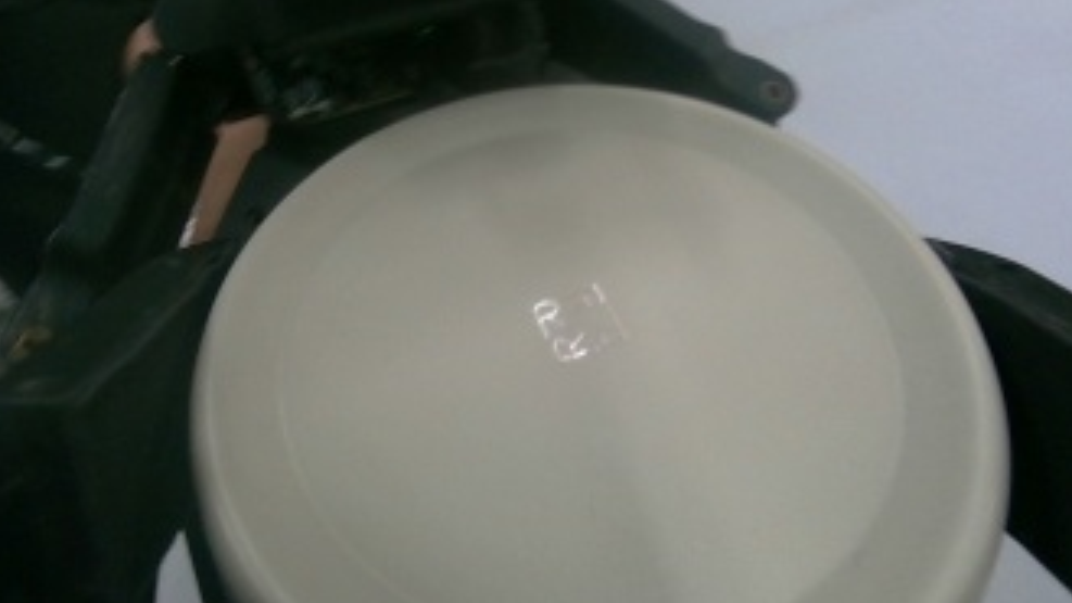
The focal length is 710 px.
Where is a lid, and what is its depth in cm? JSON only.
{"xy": [597, 389], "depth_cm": 7.2}
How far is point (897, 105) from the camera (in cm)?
32.5
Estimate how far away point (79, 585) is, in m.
0.06
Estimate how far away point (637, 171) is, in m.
0.09
